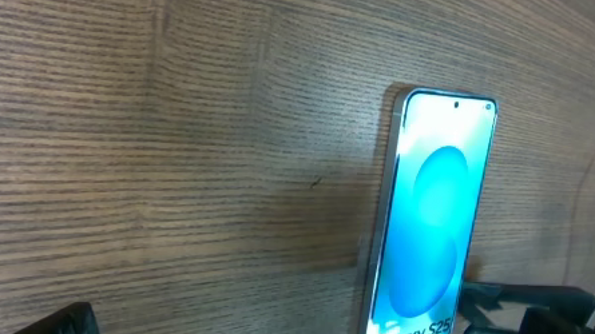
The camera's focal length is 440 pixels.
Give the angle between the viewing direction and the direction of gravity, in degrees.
About 36 degrees
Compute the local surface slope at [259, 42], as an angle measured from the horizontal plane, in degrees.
About 0 degrees
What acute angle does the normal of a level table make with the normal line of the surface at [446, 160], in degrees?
About 2 degrees
